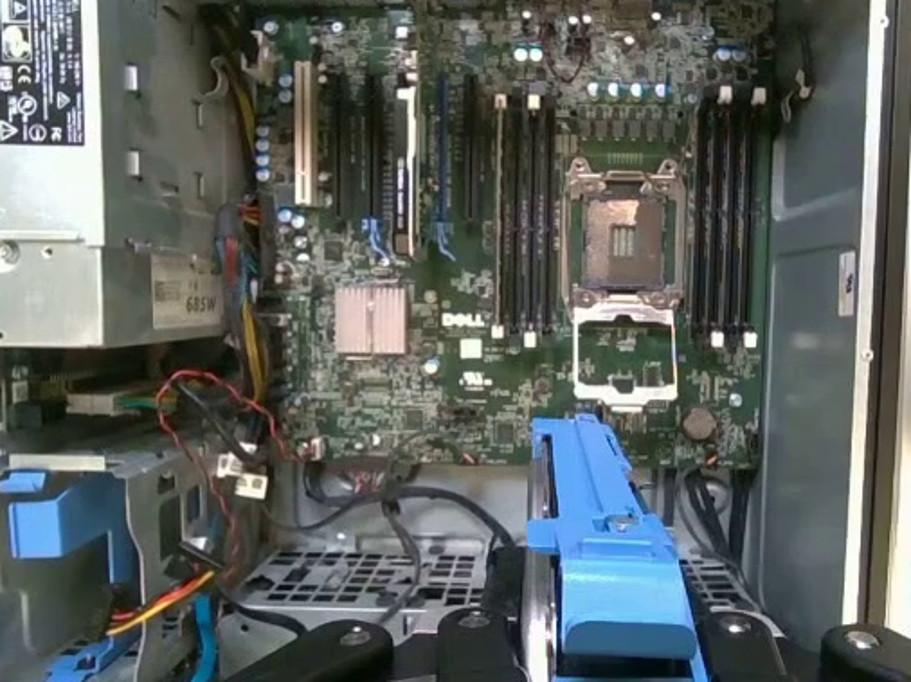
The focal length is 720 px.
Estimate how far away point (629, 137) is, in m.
0.440
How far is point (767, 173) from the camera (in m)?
0.447
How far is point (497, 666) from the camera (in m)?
0.098
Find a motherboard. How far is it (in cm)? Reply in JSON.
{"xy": [514, 193], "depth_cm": 44.6}
